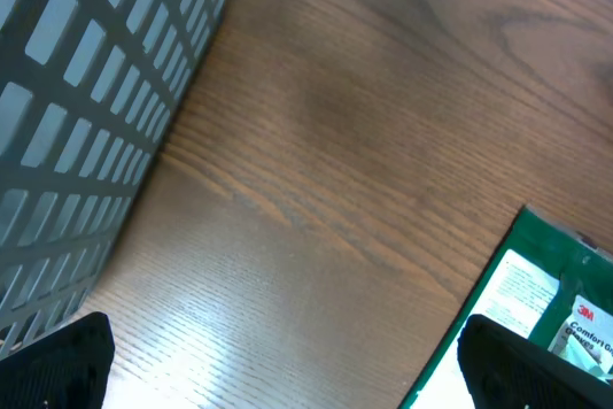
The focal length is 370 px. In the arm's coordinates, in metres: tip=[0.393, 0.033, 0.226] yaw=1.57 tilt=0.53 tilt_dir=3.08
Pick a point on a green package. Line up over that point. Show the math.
Green package: pixel (557, 290)
Where the gripper would land: (272, 261)
Offset right in the picture ≈ 0.249 m
Offset up in the picture ≈ -0.023 m
Picture right, in the arm's axes = (cos(yaw), sin(yaw)) = (cos(1.57), sin(1.57)) = (0.001, 1.000)
Picture up, in the arm's axes = (-sin(yaw), cos(yaw)) = (-1.000, 0.001)
Move = offset right · picture right + offset up · picture up = 0.249 · (0.001, 1.000) + (-0.023) · (-1.000, 0.001) = (0.023, 0.249) m
Target = tip + move = (0.393, 0.033) + (0.023, 0.249) = (0.416, 0.282) m
Distance to move = √(0.023² + 0.249²) = 0.250 m
Lined up before the move (within 0.02 m)? 0.250 ≥ 0.02, so no
